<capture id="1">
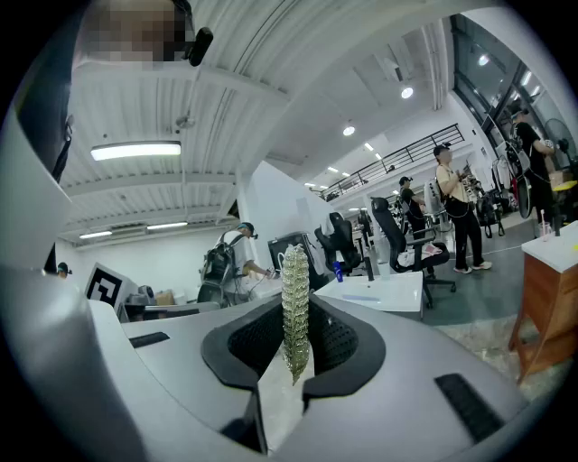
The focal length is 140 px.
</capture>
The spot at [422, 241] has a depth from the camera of 0.85m.
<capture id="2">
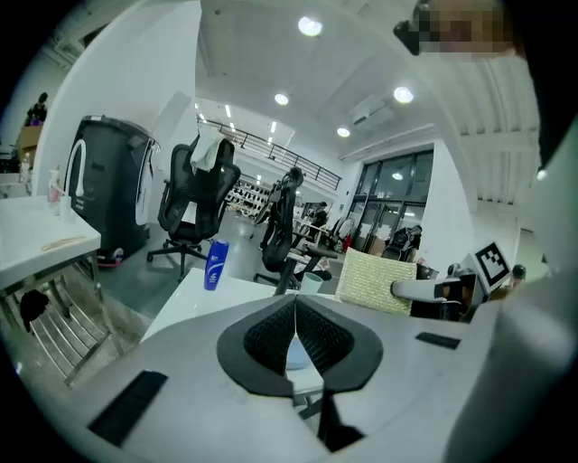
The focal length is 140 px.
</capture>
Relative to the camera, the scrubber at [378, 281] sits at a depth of 0.19m.
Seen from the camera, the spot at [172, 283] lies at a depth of 0.85m.
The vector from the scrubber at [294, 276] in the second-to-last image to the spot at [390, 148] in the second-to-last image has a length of 6.94m.
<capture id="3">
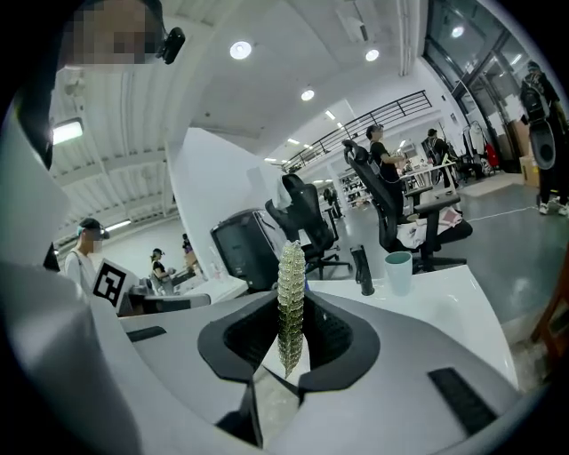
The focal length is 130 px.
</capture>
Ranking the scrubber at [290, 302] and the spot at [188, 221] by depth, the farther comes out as the spot at [188, 221].
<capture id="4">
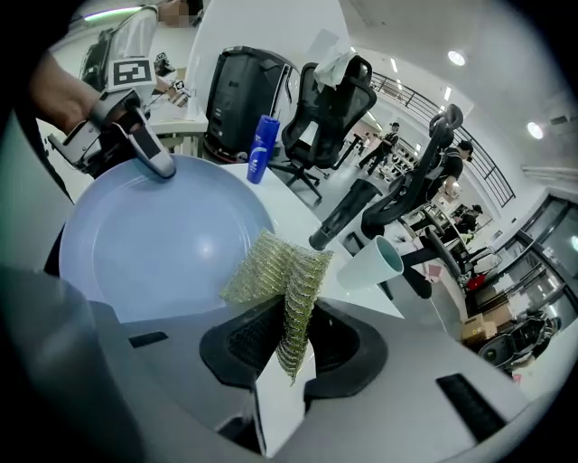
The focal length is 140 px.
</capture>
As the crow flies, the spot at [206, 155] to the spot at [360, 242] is 1.71m.
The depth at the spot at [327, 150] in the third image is 5.26m.
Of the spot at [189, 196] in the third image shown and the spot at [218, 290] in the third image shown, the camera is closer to the spot at [218, 290] in the third image shown.
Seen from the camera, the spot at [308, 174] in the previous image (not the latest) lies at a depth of 5.98m.
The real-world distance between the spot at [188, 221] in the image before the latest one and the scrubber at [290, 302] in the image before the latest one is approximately 1.86m.
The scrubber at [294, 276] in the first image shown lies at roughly 0.08m from the camera.
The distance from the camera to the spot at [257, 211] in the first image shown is 2.44m.
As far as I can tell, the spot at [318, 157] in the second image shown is 5.78m from the camera.
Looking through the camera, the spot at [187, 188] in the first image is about 2.55m away.
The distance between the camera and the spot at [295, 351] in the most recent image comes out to 0.09m.
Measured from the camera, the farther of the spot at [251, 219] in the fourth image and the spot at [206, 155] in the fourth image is the spot at [206, 155] in the fourth image.
